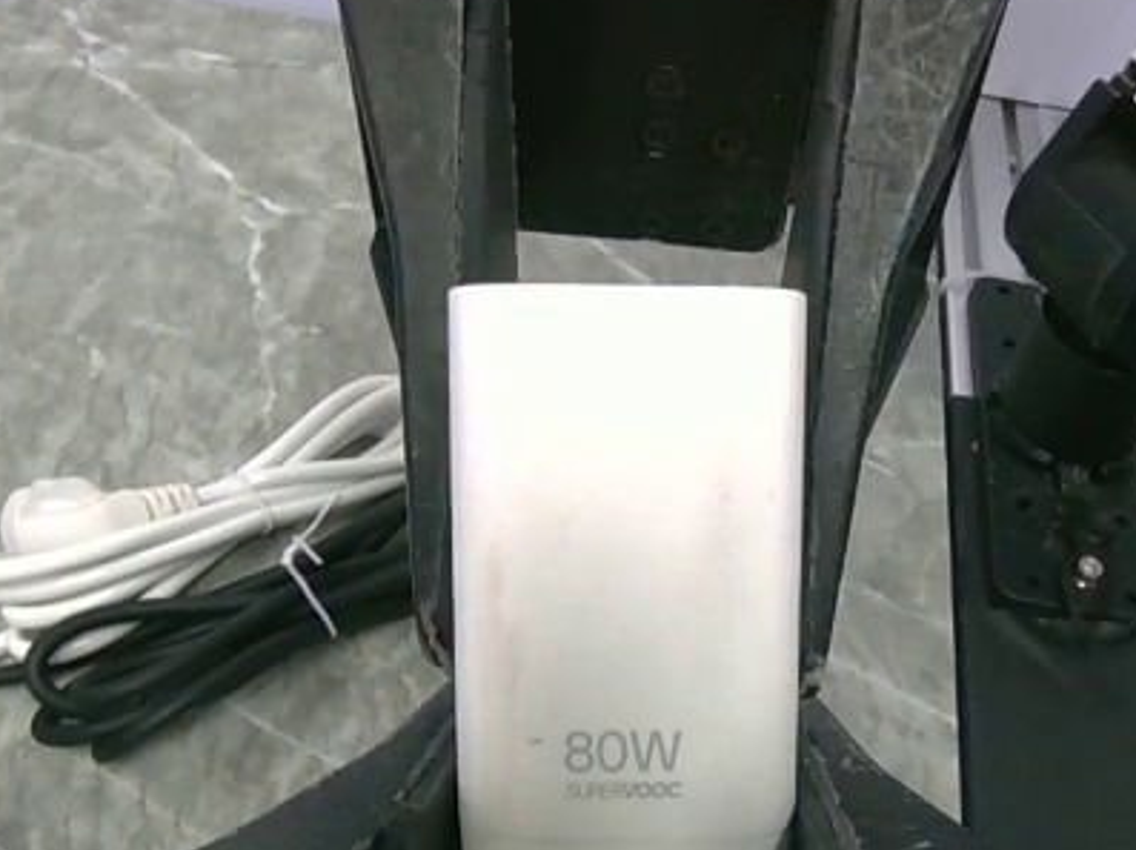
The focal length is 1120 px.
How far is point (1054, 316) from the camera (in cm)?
43.8
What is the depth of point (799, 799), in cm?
10.3
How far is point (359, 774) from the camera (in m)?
0.103
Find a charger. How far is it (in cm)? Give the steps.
Pixel: (628, 416)
Endpoints: (456, 602), (799, 602)
Span in the image = 799 - 456 = 343 px
Physical span ≈ 3.0 cm
Depth = focal length * physical span / span in the image = 1120 * 3.0 / 343 = 9.8 cm
